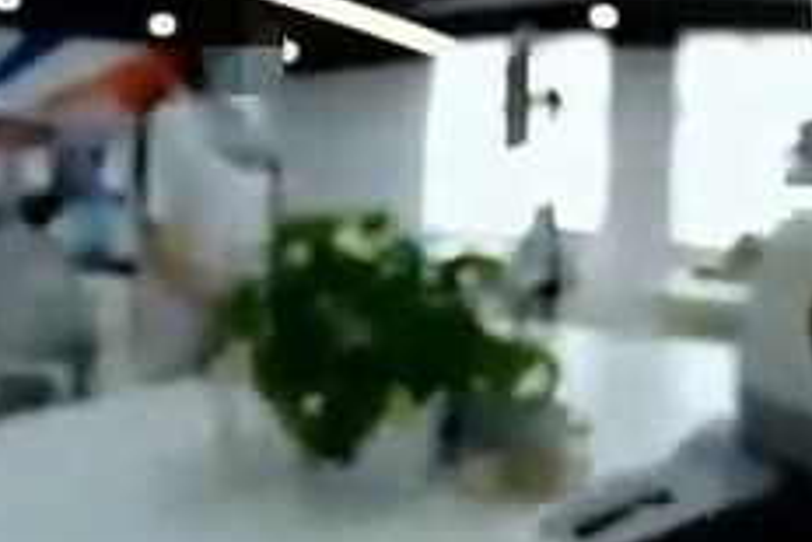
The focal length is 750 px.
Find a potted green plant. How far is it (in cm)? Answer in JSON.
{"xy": [365, 337], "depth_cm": 71.3}
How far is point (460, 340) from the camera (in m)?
0.791
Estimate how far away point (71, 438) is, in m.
0.977
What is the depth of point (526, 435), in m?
0.839
